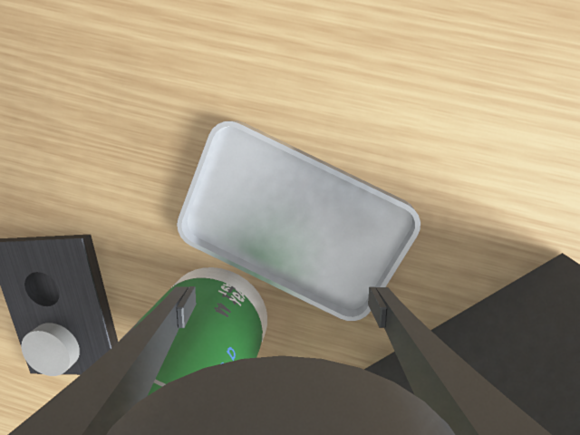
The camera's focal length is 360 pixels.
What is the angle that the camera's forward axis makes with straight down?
18 deg
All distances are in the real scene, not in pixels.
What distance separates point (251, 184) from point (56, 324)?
7 in
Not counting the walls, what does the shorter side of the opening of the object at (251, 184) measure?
3 in
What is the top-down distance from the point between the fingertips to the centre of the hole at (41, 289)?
7 in
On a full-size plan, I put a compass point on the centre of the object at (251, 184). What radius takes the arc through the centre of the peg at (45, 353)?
8 in
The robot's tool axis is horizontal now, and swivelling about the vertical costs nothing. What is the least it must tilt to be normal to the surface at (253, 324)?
0 deg
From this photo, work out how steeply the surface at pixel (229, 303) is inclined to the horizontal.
90 deg
